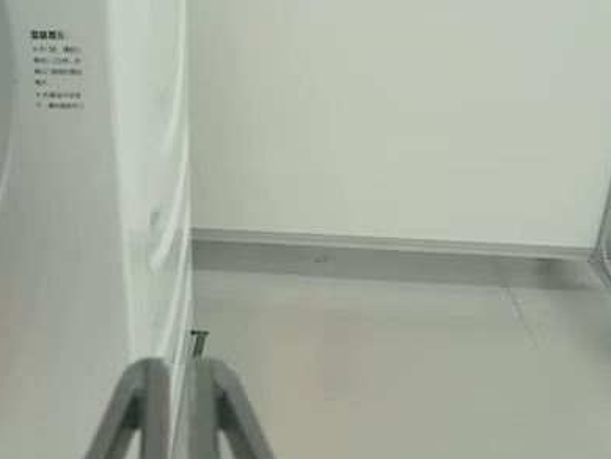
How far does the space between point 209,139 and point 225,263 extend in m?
0.231

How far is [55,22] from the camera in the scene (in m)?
0.433

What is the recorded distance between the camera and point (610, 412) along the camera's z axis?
93.5cm

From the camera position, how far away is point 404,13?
1.013 metres

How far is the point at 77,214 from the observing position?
47.5 cm

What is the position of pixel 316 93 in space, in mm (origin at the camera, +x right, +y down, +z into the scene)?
(7, -171, 1050)

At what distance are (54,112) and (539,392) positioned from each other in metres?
0.710

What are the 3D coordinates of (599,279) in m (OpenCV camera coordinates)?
(0.423, 0.077, 1.247)

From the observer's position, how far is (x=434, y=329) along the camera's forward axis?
1.084 m

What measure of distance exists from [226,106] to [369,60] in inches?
7.23

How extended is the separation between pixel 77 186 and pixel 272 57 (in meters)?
0.596

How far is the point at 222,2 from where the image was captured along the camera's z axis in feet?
3.276

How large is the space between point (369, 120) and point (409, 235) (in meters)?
0.174

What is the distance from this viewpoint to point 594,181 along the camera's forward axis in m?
1.111

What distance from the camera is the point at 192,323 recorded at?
1047 mm

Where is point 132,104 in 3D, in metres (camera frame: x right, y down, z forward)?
(-0.105, -0.077, 0.476)

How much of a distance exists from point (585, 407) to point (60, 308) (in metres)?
0.671

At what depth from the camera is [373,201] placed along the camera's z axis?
3.648 ft
